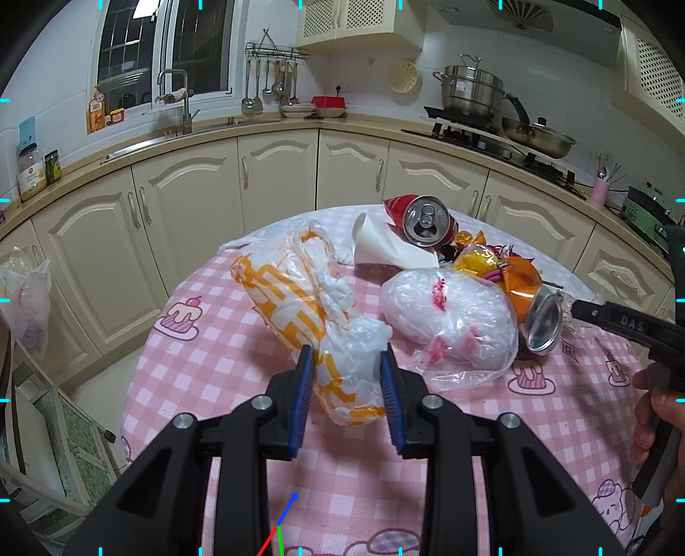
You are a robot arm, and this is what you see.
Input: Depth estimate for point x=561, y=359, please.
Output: about 18.5cm
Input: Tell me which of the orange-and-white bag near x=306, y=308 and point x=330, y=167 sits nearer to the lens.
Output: the orange-and-white bag near x=306, y=308
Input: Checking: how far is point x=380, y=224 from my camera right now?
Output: about 26.3cm
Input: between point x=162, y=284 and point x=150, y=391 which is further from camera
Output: point x=162, y=284
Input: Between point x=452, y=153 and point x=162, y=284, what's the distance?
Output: about 121.3cm
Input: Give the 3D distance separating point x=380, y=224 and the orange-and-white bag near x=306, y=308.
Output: about 16.9cm
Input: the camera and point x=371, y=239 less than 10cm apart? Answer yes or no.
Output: no
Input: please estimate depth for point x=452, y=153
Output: about 77.0cm
